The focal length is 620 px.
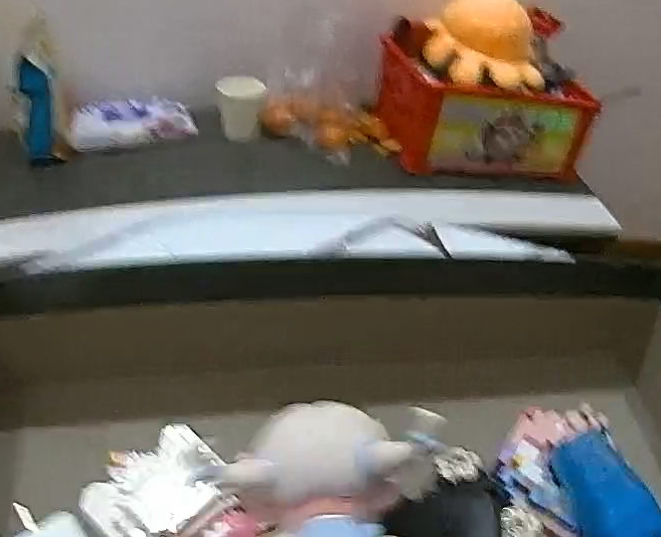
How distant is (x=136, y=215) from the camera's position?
802 mm

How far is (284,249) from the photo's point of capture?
0.955 feet

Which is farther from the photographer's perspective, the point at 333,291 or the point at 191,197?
the point at 191,197

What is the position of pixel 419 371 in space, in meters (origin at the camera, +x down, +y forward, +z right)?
(0.039, 0.234, 0.034)

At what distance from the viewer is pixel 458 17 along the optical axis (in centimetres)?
90.2

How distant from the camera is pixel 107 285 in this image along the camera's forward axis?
7.47 inches

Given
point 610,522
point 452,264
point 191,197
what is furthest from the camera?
point 191,197

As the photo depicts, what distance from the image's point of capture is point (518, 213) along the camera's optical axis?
93.5 centimetres

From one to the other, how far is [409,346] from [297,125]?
81.2 centimetres

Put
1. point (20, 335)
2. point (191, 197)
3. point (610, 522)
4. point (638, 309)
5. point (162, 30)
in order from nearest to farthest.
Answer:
point (610, 522) → point (20, 335) → point (638, 309) → point (191, 197) → point (162, 30)

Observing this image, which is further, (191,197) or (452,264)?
(191,197)

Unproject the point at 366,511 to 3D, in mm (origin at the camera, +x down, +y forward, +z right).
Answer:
(67, 162, 11)

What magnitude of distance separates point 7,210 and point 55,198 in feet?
0.23

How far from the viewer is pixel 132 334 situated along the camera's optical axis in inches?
7.91

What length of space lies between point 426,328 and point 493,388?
4.2 centimetres

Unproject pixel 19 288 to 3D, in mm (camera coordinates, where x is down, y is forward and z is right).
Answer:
(3, 181, -99)

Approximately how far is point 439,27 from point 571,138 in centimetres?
28.2

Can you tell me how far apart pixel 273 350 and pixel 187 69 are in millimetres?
885

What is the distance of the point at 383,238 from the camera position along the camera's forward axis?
0.31 metres

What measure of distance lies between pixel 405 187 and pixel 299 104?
0.729 ft

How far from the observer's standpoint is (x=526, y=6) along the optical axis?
1047 mm

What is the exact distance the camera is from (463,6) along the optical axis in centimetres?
89.4

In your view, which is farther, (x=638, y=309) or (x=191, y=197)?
(x=191, y=197)
